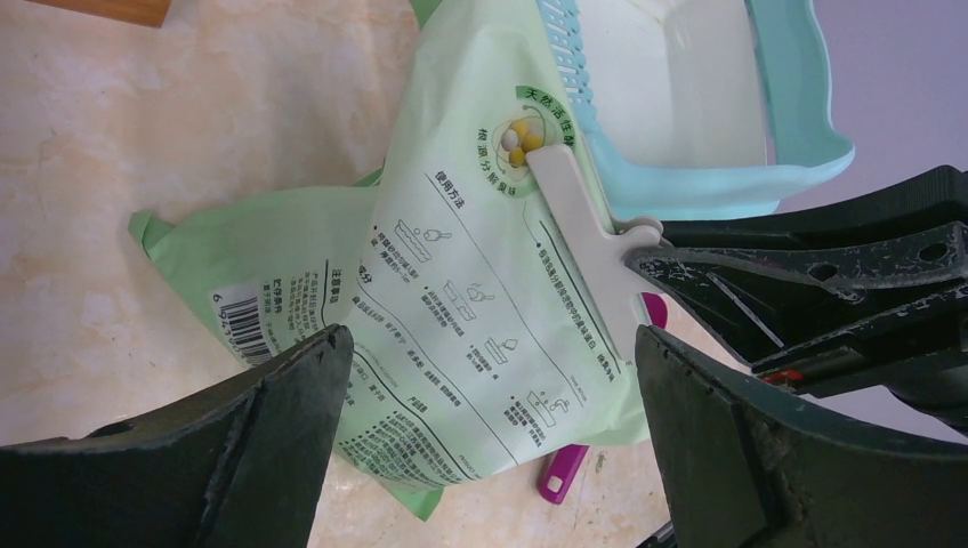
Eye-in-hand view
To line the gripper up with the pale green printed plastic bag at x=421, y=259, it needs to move 3.0 centimeters left.
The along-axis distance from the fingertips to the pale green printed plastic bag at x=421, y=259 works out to 6.1 centimeters.
